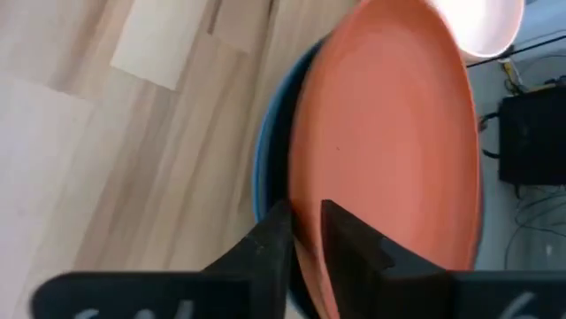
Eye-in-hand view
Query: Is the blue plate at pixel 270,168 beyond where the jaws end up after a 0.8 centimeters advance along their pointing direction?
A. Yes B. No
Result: A
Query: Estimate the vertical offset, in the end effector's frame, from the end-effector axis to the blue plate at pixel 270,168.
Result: up by 1 centimeter
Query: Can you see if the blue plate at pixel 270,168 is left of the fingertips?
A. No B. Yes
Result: B
